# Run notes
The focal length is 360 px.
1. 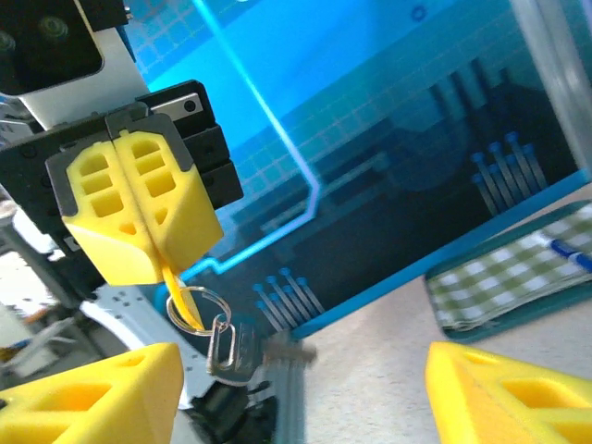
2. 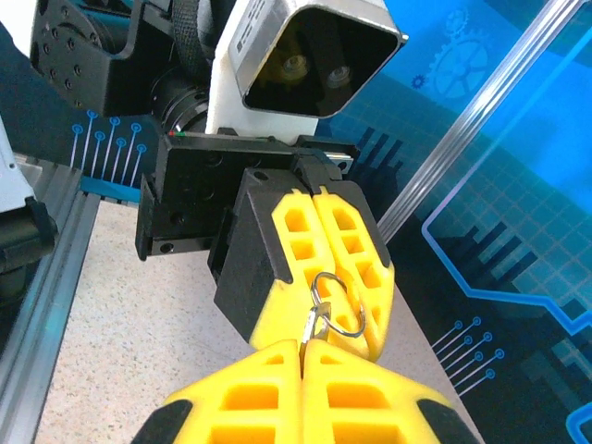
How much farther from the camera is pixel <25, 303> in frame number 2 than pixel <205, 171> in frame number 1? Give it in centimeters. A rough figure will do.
27 centimeters.
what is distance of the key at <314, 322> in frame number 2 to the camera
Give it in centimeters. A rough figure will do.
11 centimeters.
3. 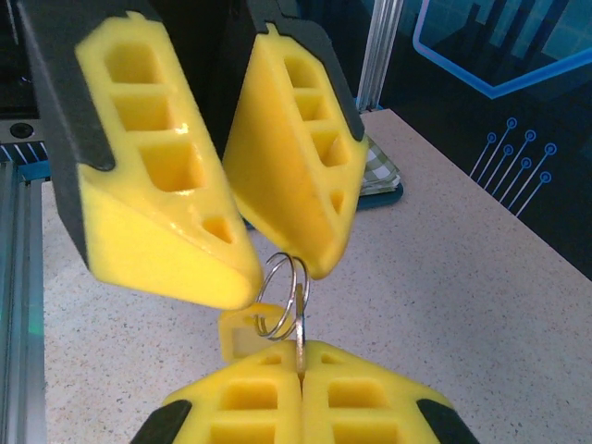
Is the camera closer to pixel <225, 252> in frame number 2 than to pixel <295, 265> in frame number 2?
No.
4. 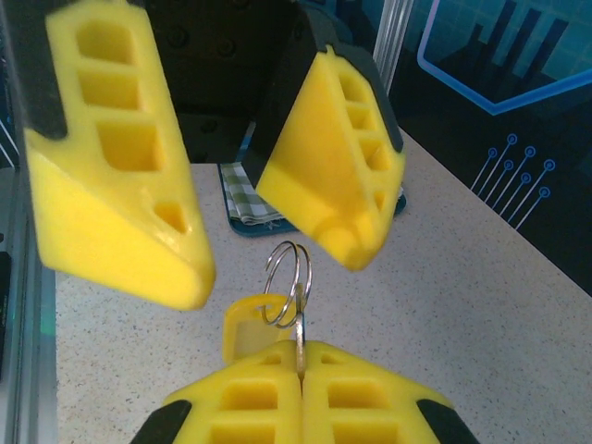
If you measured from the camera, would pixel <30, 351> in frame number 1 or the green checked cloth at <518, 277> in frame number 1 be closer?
The green checked cloth at <518, 277> in frame number 1.
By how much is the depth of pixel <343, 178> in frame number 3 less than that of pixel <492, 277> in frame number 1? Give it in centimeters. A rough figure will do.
49 centimeters.
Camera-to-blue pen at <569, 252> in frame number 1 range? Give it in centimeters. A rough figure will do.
51 centimeters.
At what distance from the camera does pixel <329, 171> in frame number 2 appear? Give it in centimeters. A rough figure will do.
15 centimeters.
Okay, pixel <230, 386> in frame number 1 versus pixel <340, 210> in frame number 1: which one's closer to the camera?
Pixel <230, 386> in frame number 1.
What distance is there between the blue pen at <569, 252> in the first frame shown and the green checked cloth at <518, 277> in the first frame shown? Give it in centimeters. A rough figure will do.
8 centimeters.
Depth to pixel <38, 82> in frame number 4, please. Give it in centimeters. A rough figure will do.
6 centimeters.
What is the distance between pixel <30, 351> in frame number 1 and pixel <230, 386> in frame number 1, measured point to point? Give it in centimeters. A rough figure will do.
379 centimeters.
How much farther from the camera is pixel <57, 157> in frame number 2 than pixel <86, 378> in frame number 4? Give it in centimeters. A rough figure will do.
27 centimeters.
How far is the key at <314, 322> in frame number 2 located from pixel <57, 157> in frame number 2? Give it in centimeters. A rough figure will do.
74 centimeters.
